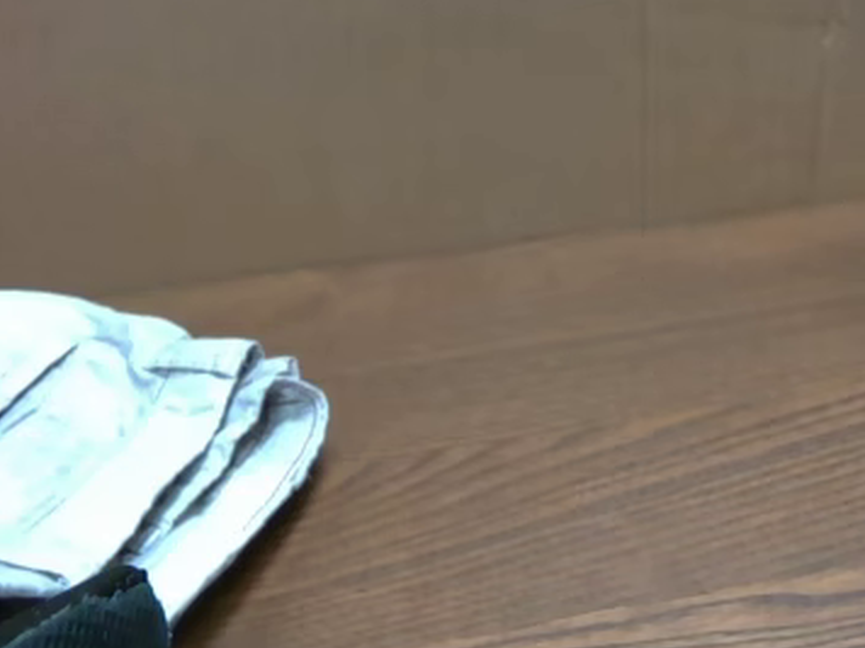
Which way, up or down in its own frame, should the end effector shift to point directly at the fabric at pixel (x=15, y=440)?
Down
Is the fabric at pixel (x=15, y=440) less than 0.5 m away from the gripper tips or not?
Yes
